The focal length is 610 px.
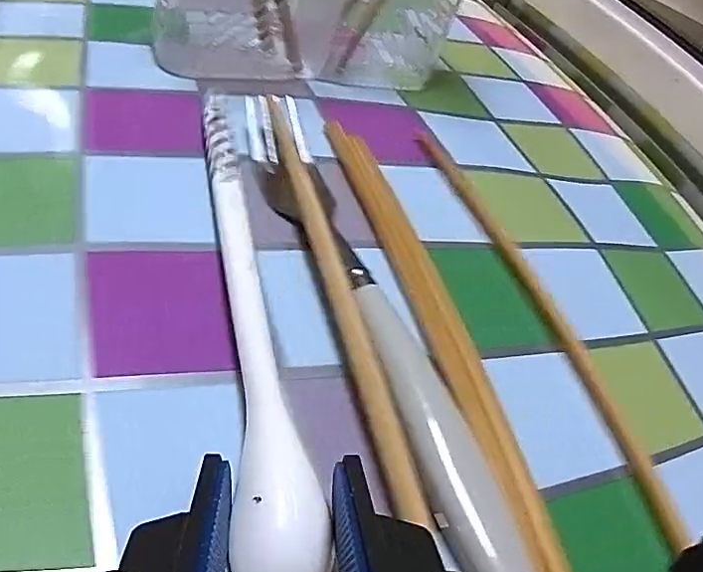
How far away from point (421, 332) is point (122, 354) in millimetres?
85

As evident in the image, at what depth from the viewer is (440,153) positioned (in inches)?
10.09

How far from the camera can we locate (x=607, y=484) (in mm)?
162

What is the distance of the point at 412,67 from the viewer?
29.4cm

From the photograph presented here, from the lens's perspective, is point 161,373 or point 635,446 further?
point 635,446

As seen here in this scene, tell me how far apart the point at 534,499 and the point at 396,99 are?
0.202m

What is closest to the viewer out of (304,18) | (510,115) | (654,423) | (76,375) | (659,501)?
(76,375)

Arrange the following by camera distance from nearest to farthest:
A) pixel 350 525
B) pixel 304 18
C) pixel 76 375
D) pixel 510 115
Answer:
pixel 350 525 → pixel 76 375 → pixel 304 18 → pixel 510 115

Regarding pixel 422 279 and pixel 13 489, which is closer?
pixel 13 489

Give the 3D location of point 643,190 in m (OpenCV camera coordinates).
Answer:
(0.160, -0.053, 0.305)

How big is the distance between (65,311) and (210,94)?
13.1cm

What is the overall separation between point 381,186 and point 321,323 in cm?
6.9

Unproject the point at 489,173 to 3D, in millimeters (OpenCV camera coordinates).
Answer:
(61, -49, 262)

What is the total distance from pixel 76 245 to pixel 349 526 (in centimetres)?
11.5

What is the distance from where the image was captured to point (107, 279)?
158mm

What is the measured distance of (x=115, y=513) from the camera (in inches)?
4.54

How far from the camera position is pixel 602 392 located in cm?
18.5

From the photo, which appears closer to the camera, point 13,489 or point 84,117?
point 13,489

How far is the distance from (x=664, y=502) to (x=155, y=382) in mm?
150

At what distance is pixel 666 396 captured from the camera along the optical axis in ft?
0.649

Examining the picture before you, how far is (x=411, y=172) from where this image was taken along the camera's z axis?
242 millimetres

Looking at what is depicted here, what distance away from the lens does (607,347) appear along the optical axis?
0.670 feet

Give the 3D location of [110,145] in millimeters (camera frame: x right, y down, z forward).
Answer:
(-83, -50, 199)
